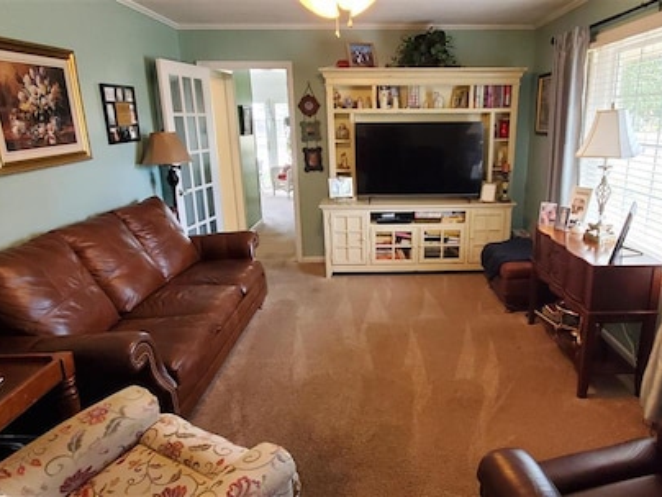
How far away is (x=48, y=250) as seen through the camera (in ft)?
8.48

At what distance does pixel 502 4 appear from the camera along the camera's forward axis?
3.50 meters

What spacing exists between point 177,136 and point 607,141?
130 inches

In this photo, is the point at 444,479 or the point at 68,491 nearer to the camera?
the point at 68,491

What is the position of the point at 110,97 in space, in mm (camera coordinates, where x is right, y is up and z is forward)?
(-1549, 1080, 3593)

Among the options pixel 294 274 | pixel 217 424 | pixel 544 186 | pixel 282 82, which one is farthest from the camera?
pixel 282 82

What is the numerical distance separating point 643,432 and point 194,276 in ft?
9.18

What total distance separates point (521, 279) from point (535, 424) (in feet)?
4.75

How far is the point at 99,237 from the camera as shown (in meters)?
2.96

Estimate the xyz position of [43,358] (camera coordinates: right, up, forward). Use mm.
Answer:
(-1082, -420, 1953)

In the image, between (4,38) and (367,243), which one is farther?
(367,243)

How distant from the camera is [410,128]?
4309 millimetres

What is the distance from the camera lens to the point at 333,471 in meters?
2.02

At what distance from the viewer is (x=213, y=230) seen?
4.92m

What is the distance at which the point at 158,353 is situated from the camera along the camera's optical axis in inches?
86.7

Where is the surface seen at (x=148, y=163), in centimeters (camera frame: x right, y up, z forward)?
(-140, 67, 389)

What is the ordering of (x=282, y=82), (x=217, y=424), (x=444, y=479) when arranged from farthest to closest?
1. (x=282, y=82)
2. (x=217, y=424)
3. (x=444, y=479)

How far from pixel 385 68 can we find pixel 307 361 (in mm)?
2786

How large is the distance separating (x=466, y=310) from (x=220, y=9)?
3.10m

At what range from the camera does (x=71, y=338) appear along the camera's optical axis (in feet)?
6.97

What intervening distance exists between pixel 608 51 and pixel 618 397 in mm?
2262

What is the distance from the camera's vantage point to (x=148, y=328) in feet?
8.27

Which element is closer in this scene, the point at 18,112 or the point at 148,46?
the point at 18,112
